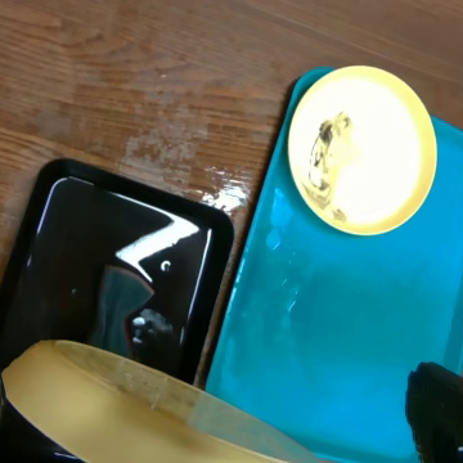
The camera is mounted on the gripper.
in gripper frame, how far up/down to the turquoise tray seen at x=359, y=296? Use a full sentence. The up/down move of the end effector in its own frame that lines it up with the turquoise tray seen at x=359, y=296 is 20.4 centimeters down.
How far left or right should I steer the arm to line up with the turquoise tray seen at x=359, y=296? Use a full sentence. Compared with the fingertips, the turquoise tray seen at x=359, y=296 sits off to the side by 17.5 centimeters to the right.
